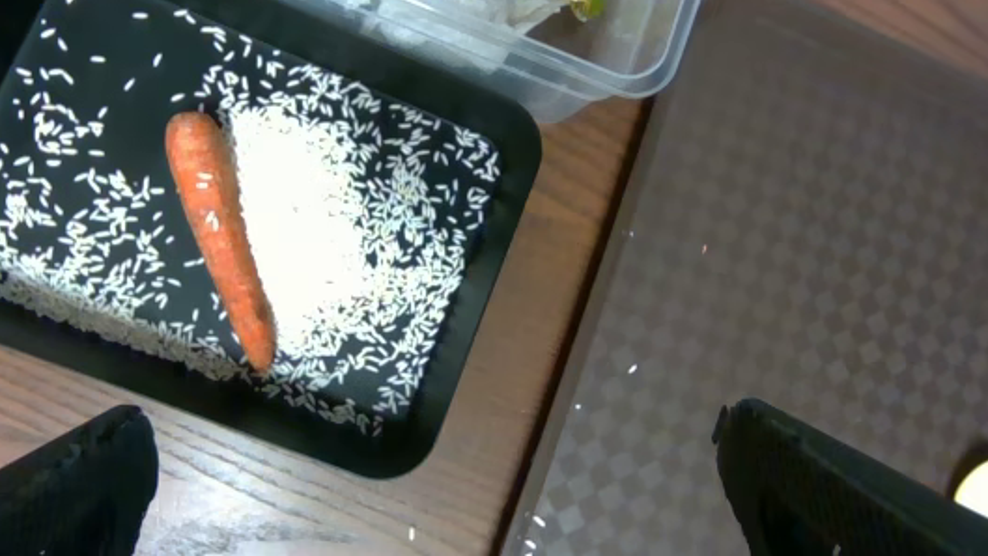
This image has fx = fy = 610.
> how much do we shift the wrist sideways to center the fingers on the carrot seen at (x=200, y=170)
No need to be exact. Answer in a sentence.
It comes to 11cm to the left.
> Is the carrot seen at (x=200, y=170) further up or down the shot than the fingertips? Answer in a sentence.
In the shot, the carrot seen at (x=200, y=170) appears further up.
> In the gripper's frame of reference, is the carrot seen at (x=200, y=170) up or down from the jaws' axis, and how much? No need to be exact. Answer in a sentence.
It's 3cm down in the gripper's frame.
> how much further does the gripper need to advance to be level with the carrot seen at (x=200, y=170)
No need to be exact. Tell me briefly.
The carrot seen at (x=200, y=170): 19cm.
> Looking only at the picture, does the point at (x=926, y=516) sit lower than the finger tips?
Yes.
